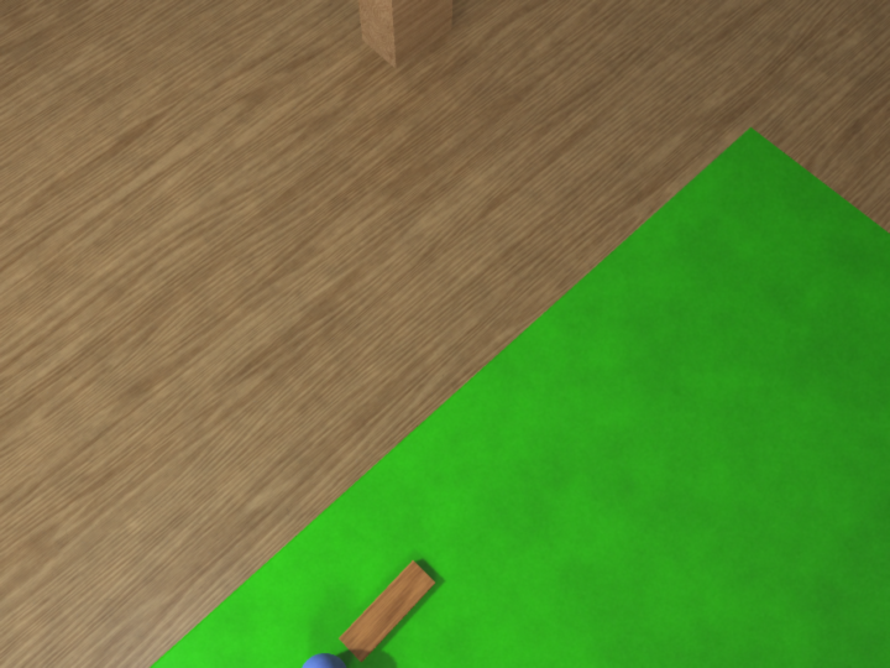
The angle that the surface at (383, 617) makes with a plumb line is 90 degrees.
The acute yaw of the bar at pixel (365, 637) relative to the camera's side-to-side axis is 46 degrees.
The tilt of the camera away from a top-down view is 23 degrees.
